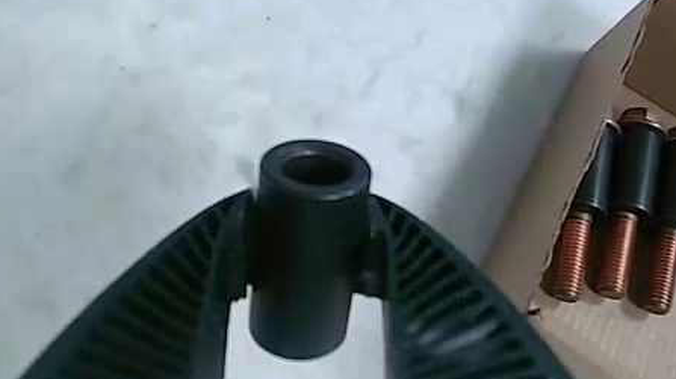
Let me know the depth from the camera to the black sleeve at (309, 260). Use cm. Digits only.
12.3

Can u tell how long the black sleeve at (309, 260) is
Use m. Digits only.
0.042

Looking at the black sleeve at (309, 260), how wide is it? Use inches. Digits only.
0.9

